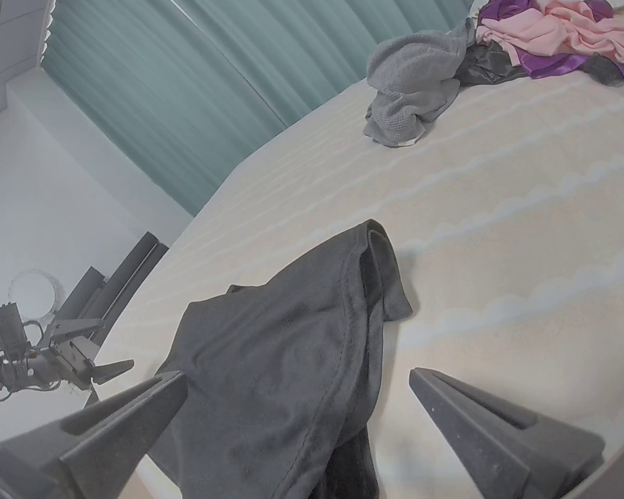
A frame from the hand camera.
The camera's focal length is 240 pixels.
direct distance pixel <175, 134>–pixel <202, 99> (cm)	48
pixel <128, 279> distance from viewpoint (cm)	193
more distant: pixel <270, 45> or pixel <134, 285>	pixel <134, 285>
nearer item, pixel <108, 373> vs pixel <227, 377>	pixel <227, 377>
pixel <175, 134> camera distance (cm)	184
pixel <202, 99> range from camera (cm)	156
